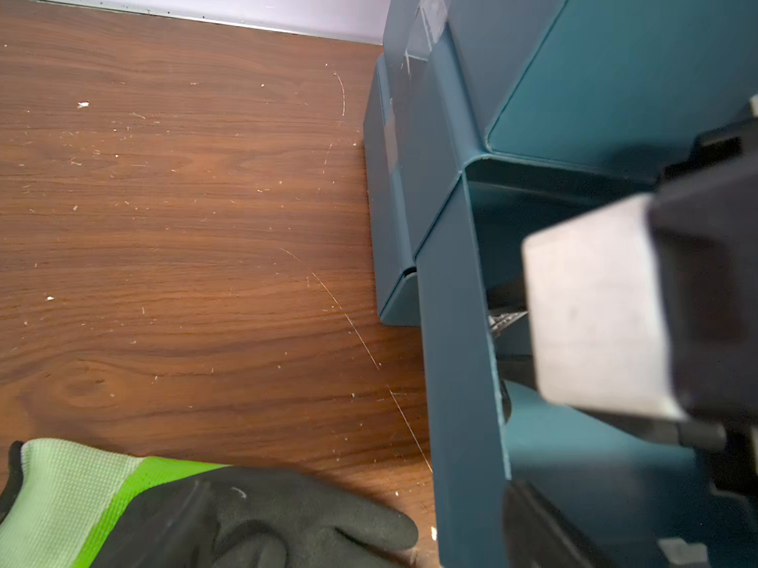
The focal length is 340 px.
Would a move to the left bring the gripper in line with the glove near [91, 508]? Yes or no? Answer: Yes
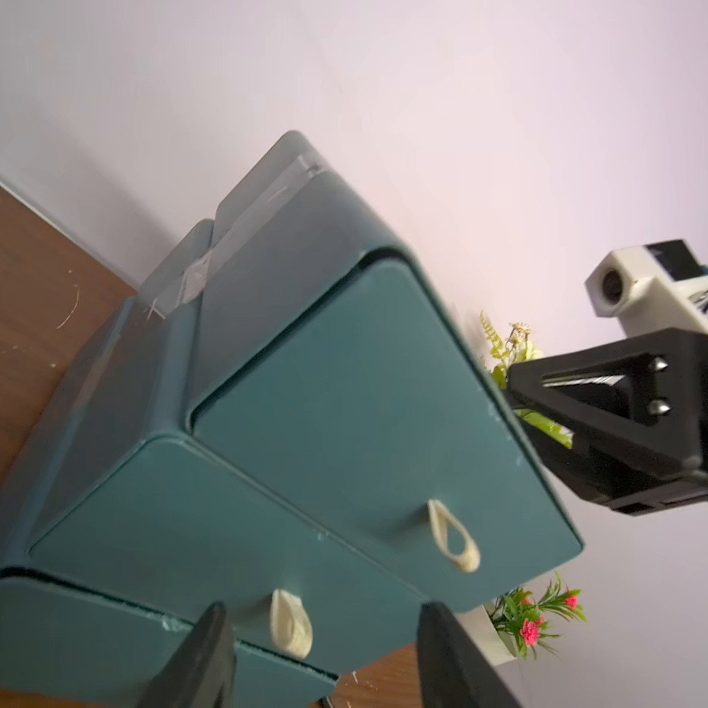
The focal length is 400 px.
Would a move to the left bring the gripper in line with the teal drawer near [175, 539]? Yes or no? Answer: Yes
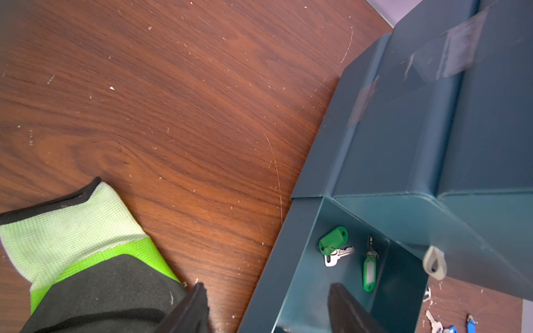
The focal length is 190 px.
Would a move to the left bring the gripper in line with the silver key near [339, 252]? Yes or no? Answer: No
